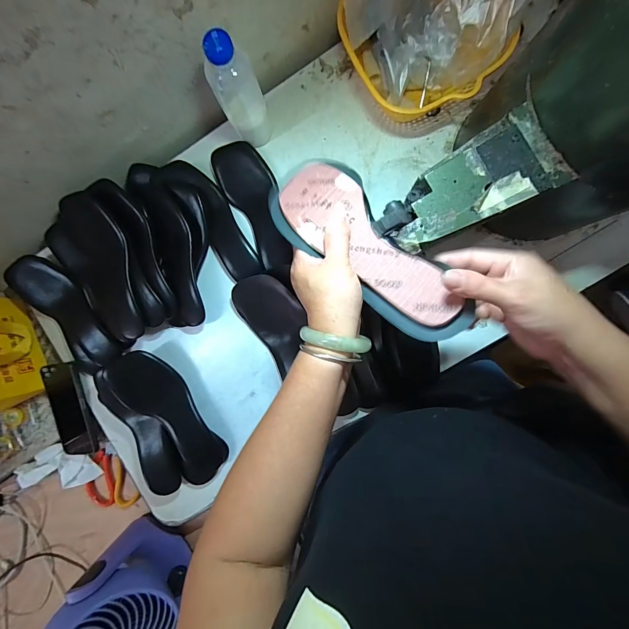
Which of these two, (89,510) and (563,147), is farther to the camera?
(89,510)

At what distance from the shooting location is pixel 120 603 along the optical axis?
0.44m

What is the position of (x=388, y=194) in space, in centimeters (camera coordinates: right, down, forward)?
(11.5, -18.8, 50.4)

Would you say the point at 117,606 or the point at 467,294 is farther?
the point at 117,606

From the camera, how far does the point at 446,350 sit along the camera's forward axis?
49.4cm

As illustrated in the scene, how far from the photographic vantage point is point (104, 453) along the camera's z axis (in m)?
0.59

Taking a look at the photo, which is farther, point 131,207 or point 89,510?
point 89,510

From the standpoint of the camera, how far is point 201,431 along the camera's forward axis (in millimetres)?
503

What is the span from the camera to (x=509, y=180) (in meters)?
0.31

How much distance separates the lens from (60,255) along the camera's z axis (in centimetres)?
52.0

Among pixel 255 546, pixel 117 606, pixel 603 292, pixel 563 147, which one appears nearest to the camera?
pixel 255 546

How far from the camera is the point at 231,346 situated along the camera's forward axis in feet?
1.74

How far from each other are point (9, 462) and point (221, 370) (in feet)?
1.43

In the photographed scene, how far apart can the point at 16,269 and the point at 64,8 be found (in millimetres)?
381

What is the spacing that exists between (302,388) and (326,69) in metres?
0.50

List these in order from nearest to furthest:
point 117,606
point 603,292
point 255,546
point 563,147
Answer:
point 255,546, point 563,147, point 117,606, point 603,292

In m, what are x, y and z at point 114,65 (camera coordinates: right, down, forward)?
(-0.230, -0.287, 0.371)

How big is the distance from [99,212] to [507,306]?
20.82 inches

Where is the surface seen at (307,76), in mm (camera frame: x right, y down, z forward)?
(-11, -371, 502)

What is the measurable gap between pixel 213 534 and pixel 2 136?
19.42 inches

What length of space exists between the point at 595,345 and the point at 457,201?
0.17 m

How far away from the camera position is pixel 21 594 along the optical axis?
0.63m

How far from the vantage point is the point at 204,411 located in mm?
511
